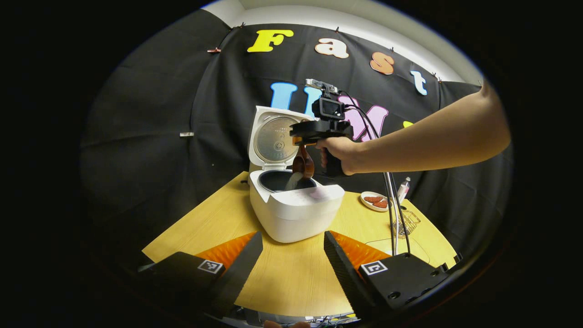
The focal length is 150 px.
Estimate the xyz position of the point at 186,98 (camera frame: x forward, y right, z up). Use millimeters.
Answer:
(626, -652, 481)

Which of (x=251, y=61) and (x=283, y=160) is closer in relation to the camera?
(x=283, y=160)

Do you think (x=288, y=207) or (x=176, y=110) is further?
(x=176, y=110)

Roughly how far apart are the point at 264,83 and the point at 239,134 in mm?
389

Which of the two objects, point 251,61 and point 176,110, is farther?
point 251,61

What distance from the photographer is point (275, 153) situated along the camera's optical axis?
1.824ft

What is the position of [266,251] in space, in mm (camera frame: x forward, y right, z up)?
(324, -68, -253)

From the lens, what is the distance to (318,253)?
0.336m

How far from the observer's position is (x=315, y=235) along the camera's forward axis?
0.419m

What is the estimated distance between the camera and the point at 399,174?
2.631 ft

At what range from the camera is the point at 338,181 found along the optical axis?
0.904 meters

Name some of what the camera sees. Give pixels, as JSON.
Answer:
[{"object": "wire holder", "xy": [406, 223]}, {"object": "wooden table", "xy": [291, 278]}]

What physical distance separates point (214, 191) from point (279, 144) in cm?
74.4

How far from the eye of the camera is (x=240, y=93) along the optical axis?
0.745 meters

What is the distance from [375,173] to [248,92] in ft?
3.210

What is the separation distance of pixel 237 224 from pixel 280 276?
0.236 metres

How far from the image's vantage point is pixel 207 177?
0.916 meters

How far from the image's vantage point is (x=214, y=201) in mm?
508
